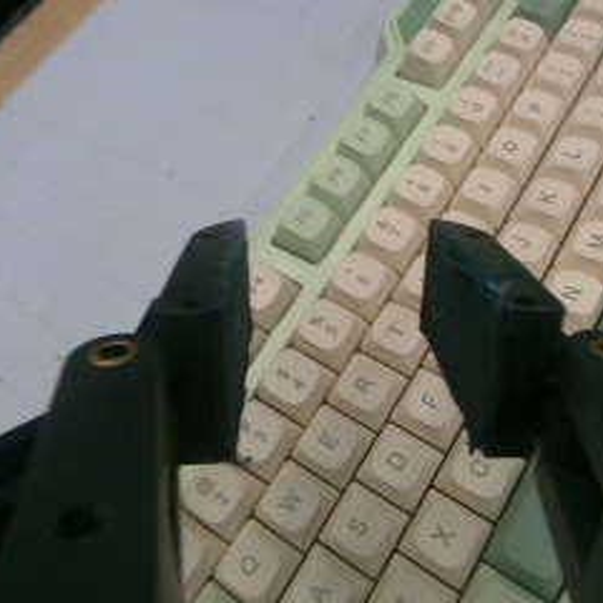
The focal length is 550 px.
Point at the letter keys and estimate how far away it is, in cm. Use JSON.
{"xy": [330, 440], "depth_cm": 15.1}
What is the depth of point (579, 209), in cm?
17.2
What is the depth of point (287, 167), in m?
0.25
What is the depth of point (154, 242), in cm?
24.6
